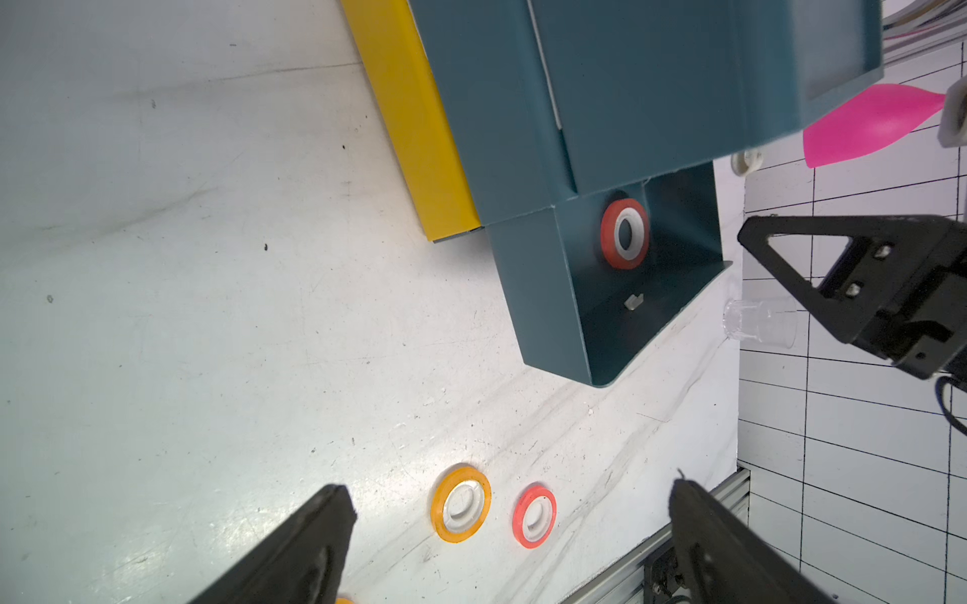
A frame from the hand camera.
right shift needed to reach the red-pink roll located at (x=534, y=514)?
yes

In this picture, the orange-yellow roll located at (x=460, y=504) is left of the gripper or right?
left

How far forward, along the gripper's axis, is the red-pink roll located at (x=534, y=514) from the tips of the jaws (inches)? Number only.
6.3

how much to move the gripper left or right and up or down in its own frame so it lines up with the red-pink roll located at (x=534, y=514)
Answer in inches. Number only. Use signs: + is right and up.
[1.6, -10.1]

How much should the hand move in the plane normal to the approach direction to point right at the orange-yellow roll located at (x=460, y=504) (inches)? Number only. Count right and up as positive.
[-1.2, -7.6]

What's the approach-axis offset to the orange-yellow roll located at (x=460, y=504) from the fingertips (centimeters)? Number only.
12.7

